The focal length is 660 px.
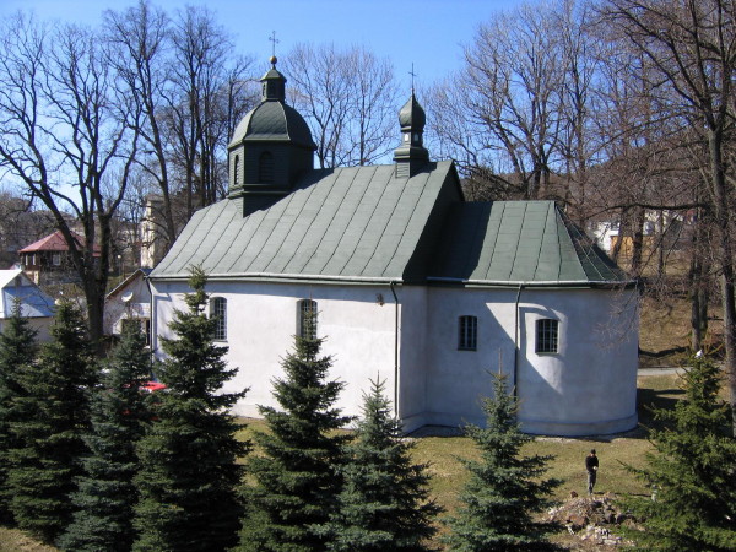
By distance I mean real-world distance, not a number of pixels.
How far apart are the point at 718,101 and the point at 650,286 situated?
13.0 ft

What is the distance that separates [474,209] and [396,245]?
323 centimetres

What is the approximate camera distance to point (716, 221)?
12.9 meters

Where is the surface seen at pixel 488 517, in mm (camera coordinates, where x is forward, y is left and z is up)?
(8555, -1575, -3141)

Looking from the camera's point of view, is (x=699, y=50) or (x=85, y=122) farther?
(x=85, y=122)

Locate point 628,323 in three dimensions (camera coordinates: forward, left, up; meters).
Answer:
(18.03, -7.16, -1.30)

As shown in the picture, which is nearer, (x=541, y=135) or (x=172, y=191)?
(x=541, y=135)

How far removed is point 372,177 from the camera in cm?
2158

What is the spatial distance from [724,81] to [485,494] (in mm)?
9170

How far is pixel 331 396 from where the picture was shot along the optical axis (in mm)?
10469

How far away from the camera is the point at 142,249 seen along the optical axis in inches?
2534

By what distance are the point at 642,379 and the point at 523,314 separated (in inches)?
389

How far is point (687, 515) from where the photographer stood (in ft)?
26.9

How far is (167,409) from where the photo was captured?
11.6 m

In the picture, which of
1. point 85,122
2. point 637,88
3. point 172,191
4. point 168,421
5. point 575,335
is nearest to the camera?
point 168,421

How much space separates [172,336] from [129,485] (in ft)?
31.2

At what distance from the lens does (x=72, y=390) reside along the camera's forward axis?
573 inches

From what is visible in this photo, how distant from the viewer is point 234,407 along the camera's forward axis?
20.7 m

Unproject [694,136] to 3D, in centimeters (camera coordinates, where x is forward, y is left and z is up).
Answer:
(1383, -689, 293)

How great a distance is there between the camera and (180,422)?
11.6 meters

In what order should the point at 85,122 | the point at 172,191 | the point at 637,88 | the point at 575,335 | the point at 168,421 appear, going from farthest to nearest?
the point at 172,191 → the point at 85,122 → the point at 575,335 → the point at 637,88 → the point at 168,421

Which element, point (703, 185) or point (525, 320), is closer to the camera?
point (703, 185)

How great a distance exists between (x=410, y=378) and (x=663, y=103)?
9494mm
